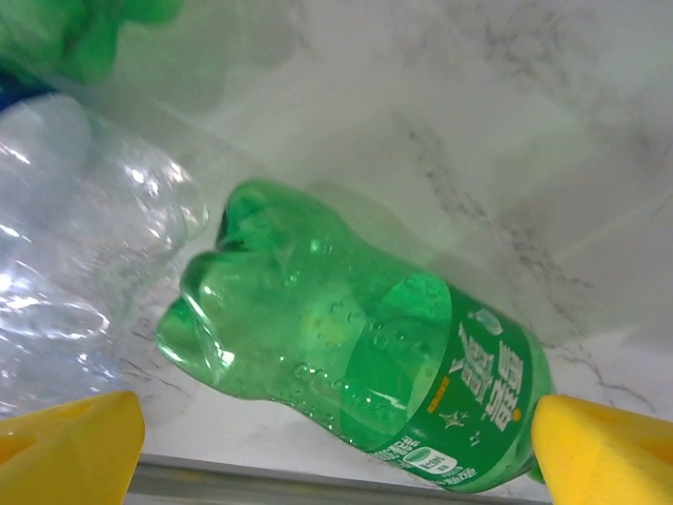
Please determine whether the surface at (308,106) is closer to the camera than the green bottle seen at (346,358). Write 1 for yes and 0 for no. 0
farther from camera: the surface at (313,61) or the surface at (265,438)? The more distant is the surface at (265,438).
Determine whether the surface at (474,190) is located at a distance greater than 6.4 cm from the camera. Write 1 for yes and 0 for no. 1
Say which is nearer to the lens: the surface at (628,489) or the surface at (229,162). The surface at (628,489) is nearer.
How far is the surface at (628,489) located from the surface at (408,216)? That's roughly 10.5 cm.
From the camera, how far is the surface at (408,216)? It's about 15.4 cm away.
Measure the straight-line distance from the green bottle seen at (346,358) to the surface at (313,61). Straight line: 9.5 cm.
